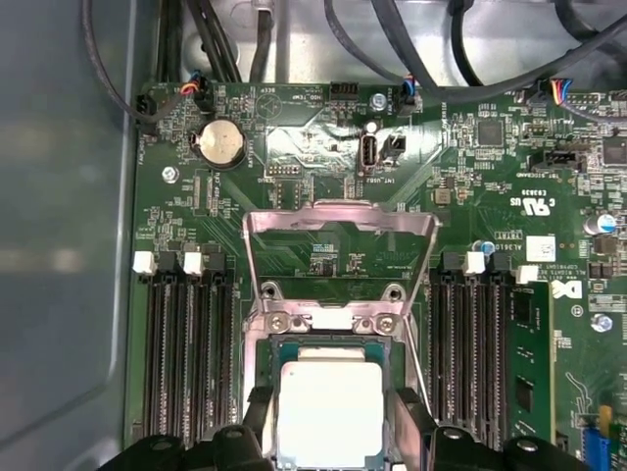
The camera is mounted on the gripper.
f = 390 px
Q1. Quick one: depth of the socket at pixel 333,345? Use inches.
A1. It's roughly 7 in from the lens.

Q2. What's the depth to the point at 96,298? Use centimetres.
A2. Depth: 15 cm.

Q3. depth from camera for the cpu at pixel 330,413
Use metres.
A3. Looks like 0.16 m.

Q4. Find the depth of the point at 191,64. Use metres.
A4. The camera is 0.20 m from the point at 191,64.

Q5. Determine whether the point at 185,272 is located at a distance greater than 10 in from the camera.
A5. no

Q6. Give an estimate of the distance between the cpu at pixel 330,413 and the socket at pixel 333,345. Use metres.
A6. Roughly 0.03 m.

